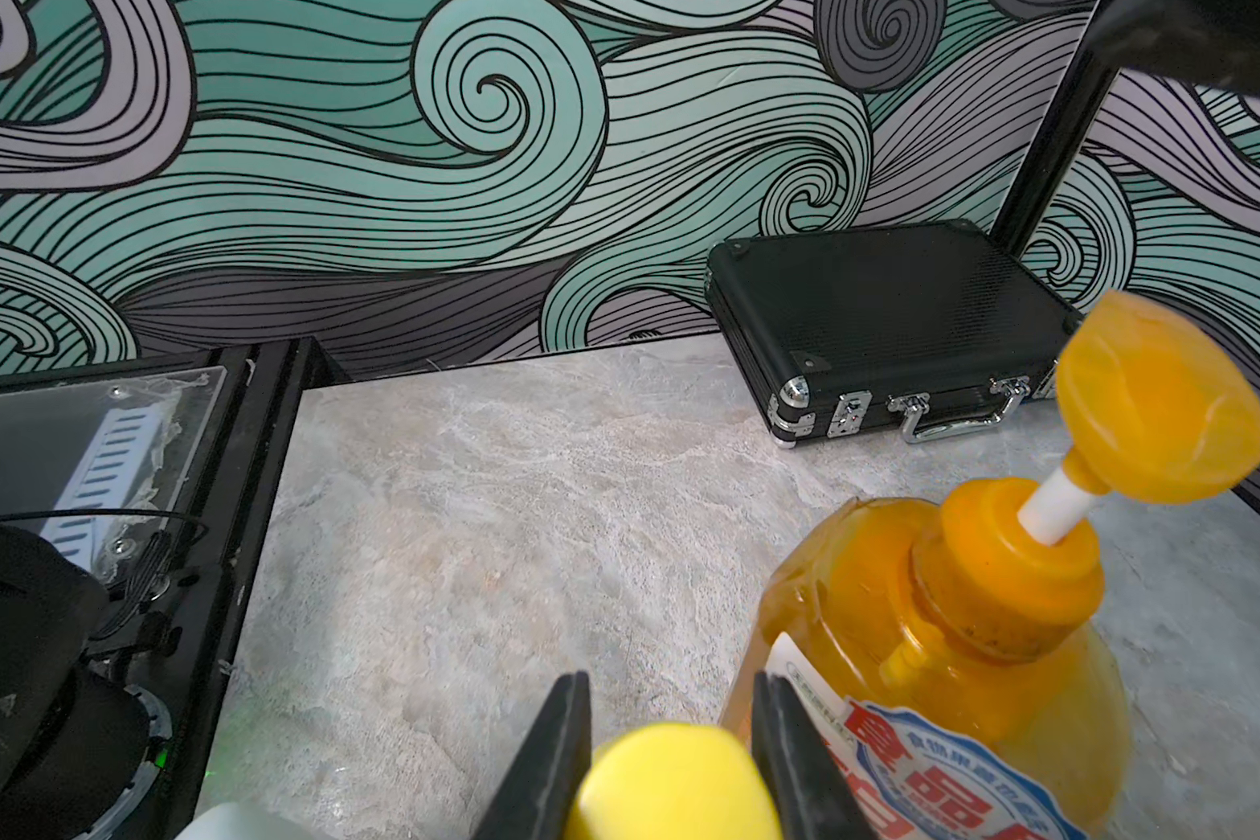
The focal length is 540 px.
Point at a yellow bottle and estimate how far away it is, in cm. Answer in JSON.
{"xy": [927, 610], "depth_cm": 12.4}
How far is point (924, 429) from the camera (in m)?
0.441
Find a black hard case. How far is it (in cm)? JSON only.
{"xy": [895, 312], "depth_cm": 46.1}
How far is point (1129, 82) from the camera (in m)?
0.493
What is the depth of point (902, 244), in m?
0.543
